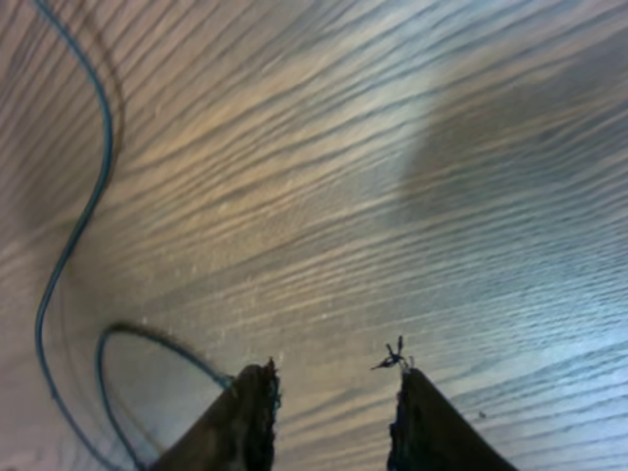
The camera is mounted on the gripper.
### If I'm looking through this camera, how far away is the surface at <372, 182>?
It's about 18.4 centimetres away.

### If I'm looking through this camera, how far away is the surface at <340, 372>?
It's about 23.3 centimetres away.

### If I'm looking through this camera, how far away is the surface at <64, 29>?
It's about 21.6 centimetres away.

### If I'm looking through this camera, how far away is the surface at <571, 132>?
It's about 14.7 centimetres away.

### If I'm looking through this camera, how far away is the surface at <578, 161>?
It's about 14.9 centimetres away.

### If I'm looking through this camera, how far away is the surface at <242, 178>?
It's about 20.9 centimetres away.

